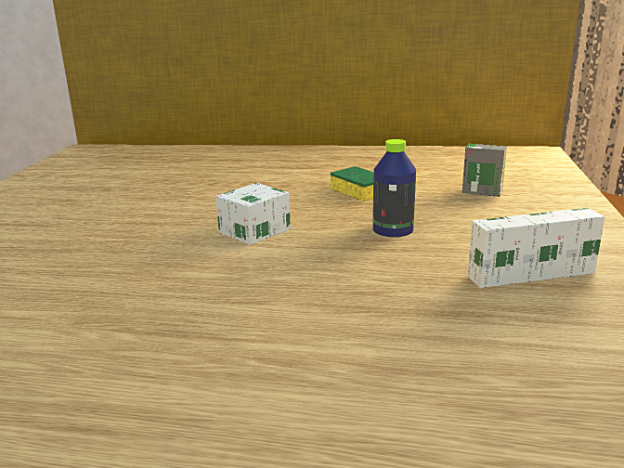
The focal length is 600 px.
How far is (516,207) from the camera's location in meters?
1.075

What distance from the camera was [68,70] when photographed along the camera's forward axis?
1.581 m

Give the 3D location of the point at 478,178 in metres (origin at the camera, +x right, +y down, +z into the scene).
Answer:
(0.306, -0.102, 1.131)

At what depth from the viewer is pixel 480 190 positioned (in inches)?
44.79

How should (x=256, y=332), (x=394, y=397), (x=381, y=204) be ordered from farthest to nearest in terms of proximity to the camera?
1. (x=381, y=204)
2. (x=256, y=332)
3. (x=394, y=397)

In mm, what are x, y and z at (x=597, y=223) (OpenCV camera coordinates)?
(369, -14, 805)

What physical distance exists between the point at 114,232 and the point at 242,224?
9.37 inches

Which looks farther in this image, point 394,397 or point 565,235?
point 565,235

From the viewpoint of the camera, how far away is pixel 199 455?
0.524 meters

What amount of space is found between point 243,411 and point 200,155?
3.212 feet

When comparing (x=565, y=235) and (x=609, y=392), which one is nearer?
(x=609, y=392)

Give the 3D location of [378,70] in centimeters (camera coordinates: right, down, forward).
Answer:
(16.0, -39.8, 147.2)

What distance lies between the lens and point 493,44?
141.6 cm

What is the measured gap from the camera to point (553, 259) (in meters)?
0.811

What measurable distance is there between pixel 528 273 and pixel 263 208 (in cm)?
39.7

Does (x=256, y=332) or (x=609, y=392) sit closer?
(x=609, y=392)

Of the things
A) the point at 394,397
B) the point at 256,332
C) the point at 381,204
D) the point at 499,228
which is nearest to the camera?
the point at 394,397

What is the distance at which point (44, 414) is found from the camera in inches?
22.64

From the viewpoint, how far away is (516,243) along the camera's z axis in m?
0.788

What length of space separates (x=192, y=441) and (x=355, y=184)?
680mm

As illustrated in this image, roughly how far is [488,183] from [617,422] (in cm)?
62.5

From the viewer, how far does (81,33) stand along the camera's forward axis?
1.538 meters

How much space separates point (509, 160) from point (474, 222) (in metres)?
0.611
